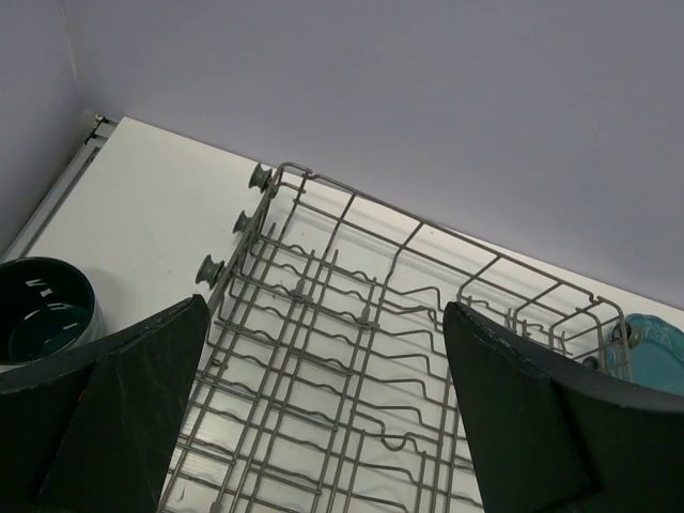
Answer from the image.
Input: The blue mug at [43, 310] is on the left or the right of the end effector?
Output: Left.
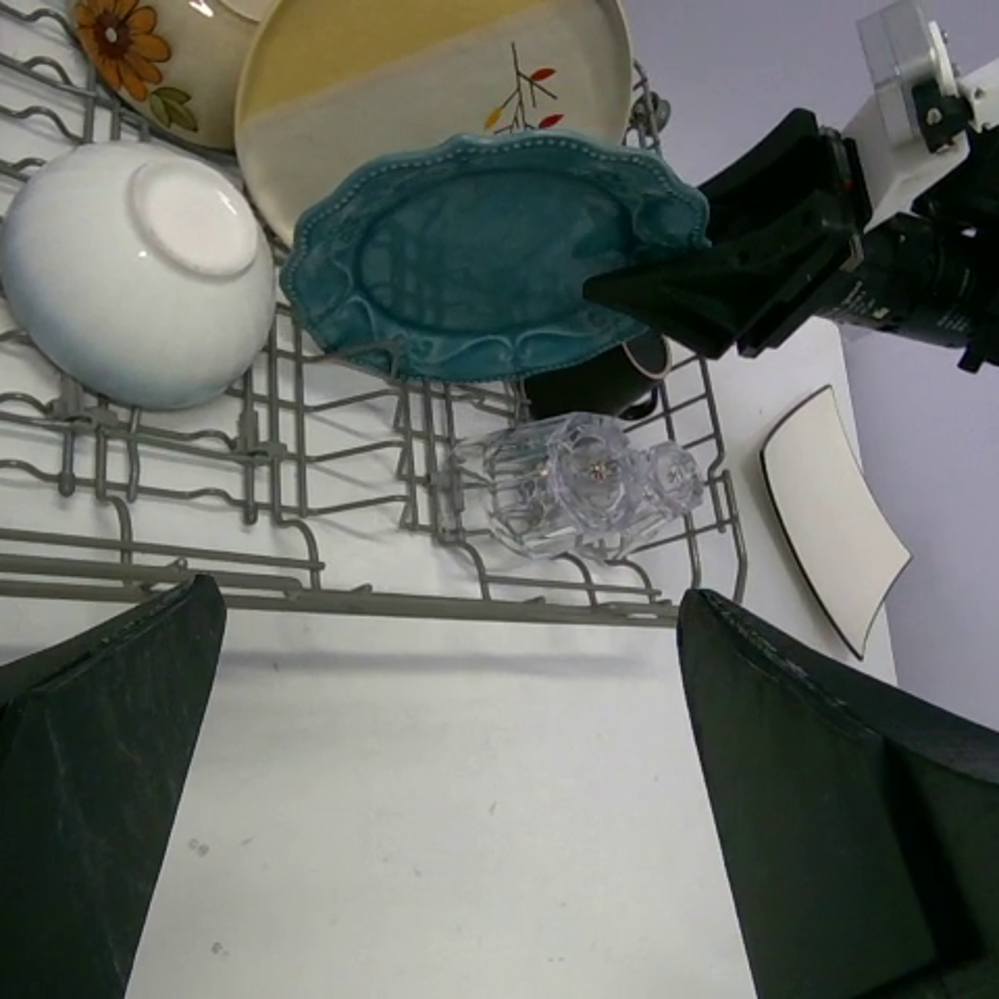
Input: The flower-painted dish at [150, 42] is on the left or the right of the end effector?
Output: Left.
